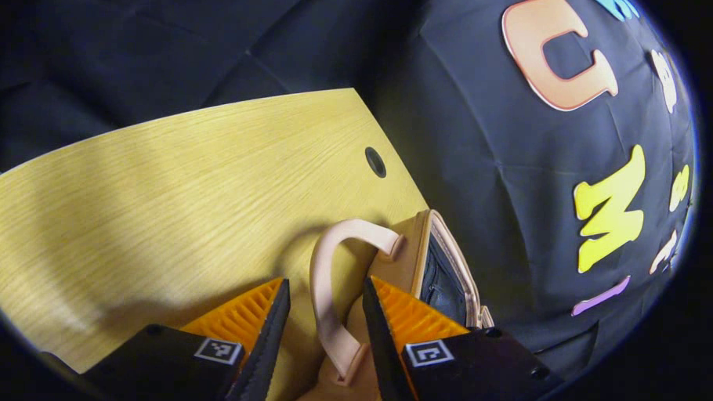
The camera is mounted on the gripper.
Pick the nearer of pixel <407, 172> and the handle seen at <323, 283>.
Closer: the handle seen at <323, 283>
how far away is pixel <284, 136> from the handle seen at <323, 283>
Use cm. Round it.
roughly 13 centimetres
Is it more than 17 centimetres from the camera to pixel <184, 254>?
no
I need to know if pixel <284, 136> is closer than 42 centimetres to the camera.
yes
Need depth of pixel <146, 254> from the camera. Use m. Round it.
0.07 metres.
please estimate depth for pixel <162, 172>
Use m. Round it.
I'd say 0.09 metres.
